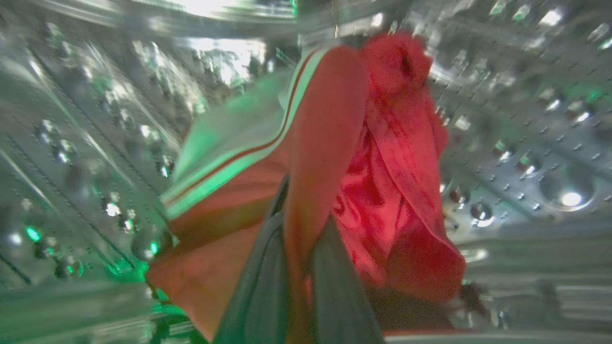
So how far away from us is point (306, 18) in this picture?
25 cm
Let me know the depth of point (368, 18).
25 cm
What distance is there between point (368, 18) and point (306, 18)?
7 cm
